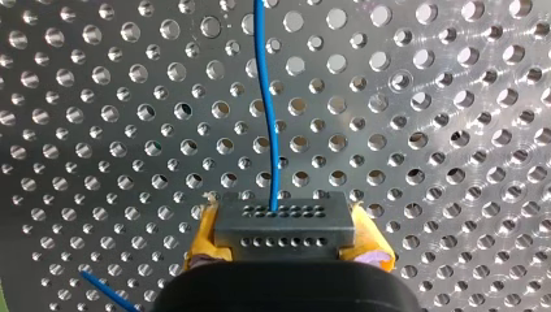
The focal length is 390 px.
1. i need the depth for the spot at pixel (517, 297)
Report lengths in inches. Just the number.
9.1
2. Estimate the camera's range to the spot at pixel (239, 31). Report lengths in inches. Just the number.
7.4
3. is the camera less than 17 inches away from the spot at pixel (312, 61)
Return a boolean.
True
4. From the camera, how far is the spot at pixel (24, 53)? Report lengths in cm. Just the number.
20.2
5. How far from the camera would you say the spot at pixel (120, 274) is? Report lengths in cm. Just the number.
25.1
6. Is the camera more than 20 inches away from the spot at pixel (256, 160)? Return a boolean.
False
